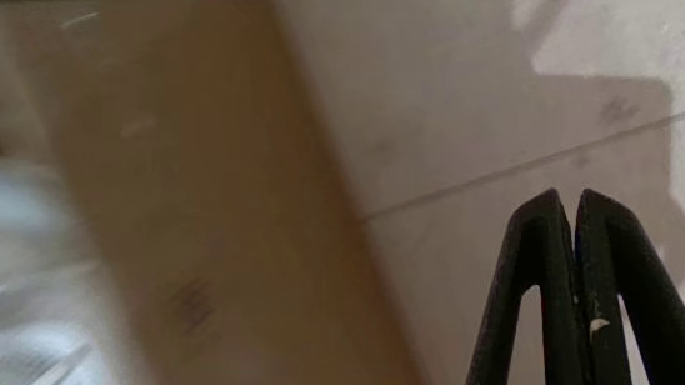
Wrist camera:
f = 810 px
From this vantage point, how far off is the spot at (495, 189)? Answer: The distance between the lens and the spot at (495, 189) is 27.2 centimeters.
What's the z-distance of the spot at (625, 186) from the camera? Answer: From where the picture was taken, the spot at (625, 186) is about 25.3 centimeters away.
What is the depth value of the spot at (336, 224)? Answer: The spot at (336, 224) lies at roughly 26.5 centimeters from the camera.
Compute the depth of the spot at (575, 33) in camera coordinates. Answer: The z-distance from the camera to the spot at (575, 33) is 24.9 centimeters.
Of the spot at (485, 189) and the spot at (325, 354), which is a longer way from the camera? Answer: Measured from the camera, the farther of the spot at (485, 189) and the spot at (325, 354) is the spot at (485, 189).
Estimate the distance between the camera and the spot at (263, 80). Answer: The camera sees the spot at (263, 80) at a depth of 25.6 centimeters.
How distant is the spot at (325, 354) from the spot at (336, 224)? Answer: Measured in 3D, the distance from the spot at (336, 224) to the spot at (325, 354) is 4.7 centimeters.
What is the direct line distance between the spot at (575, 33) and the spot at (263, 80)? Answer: The Euclidean distance from the spot at (575, 33) to the spot at (263, 80) measures 9.8 centimeters.
